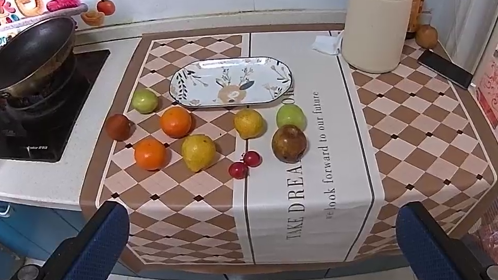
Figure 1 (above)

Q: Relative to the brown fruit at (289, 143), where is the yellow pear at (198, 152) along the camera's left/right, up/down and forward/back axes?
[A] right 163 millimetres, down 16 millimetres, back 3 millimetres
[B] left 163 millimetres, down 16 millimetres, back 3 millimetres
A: [B] left 163 millimetres, down 16 millimetres, back 3 millimetres
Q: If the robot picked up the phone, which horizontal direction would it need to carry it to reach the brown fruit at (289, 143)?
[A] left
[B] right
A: [A] left
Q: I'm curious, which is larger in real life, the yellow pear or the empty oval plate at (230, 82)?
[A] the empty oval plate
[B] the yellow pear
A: [A] the empty oval plate
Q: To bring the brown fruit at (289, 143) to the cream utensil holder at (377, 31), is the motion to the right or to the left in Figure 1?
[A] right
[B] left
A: [A] right
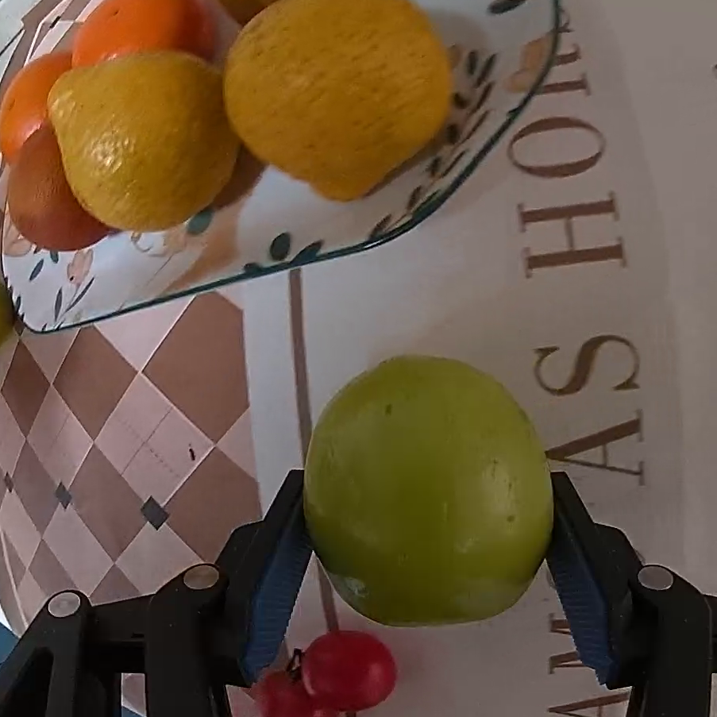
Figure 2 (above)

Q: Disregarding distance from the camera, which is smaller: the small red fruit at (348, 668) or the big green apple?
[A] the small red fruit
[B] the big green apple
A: [A] the small red fruit
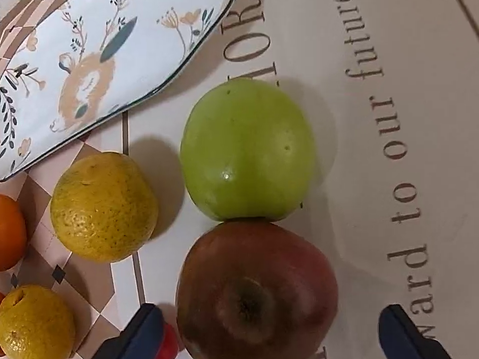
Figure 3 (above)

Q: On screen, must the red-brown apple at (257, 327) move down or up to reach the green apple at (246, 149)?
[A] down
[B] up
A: [B] up
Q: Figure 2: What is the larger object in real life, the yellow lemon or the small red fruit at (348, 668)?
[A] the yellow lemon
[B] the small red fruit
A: [A] the yellow lemon
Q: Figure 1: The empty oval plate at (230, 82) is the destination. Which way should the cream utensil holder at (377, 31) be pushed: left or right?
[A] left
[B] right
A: [A] left
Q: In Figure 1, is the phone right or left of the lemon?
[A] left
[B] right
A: [B] right
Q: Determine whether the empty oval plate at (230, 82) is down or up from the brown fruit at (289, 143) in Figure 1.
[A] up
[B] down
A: [A] up
